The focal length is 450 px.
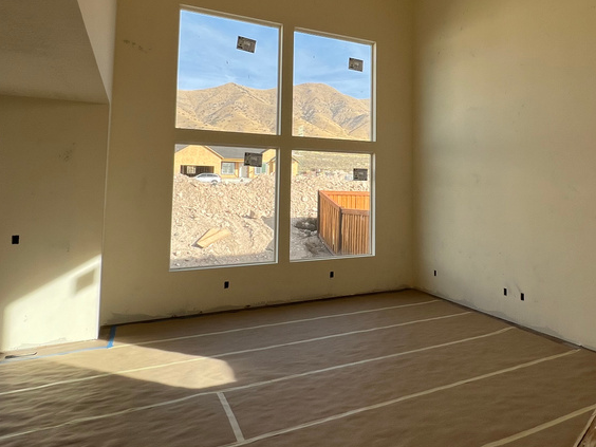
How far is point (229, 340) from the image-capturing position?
4815mm

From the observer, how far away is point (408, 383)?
3.51 metres

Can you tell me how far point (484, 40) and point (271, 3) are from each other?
2780 mm

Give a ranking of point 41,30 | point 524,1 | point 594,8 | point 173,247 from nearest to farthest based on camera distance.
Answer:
point 41,30
point 594,8
point 524,1
point 173,247

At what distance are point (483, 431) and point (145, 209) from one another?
4147 millimetres

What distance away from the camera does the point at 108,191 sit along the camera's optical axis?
5350mm

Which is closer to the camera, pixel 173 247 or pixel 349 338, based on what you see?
pixel 349 338

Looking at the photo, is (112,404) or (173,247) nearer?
(112,404)

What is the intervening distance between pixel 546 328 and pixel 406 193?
2888 mm

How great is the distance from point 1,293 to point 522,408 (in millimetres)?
4499

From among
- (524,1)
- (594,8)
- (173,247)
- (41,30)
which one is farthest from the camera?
(173,247)

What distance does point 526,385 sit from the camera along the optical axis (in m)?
3.29

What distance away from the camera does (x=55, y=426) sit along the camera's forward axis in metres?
3.41

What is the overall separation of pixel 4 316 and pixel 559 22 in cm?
586

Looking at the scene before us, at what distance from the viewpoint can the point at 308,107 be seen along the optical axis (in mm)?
6078

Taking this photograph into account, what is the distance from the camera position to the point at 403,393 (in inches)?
132

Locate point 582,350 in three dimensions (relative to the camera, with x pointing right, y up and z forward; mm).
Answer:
(2559, -1143, 3827)

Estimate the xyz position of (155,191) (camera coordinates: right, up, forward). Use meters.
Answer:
(-1.51, 0.41, 5.54)

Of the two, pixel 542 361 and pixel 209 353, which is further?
pixel 209 353

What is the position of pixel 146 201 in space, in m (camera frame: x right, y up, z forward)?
(-1.59, 0.30, 5.52)

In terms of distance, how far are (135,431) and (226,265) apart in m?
2.76

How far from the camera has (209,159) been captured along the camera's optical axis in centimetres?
576

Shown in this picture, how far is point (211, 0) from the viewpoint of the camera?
5.53m
